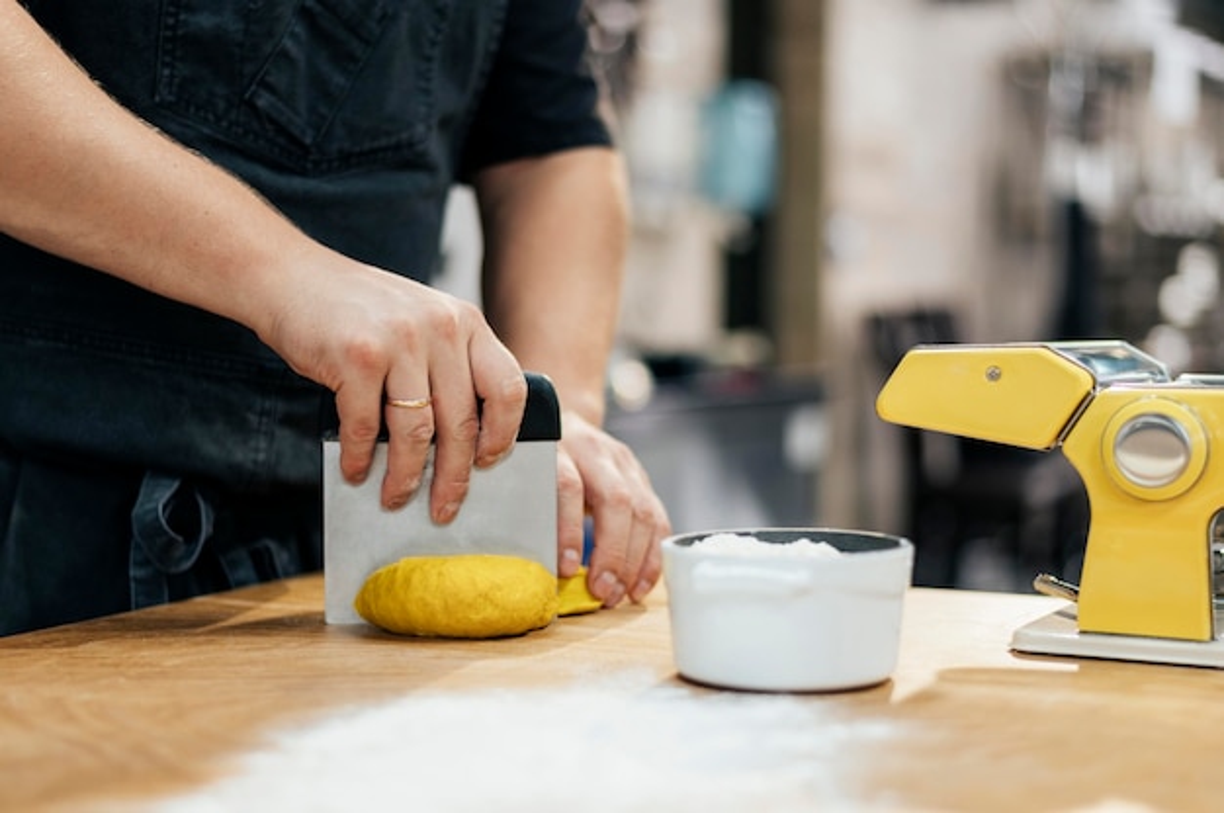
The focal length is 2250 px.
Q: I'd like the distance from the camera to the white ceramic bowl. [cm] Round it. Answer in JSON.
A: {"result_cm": 112}
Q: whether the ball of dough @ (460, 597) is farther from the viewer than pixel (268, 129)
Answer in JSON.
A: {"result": false}
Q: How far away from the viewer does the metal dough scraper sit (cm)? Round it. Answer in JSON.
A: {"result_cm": 131}
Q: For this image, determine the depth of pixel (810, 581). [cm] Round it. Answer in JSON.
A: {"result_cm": 111}
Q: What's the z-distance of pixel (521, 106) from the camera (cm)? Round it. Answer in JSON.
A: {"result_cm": 169}
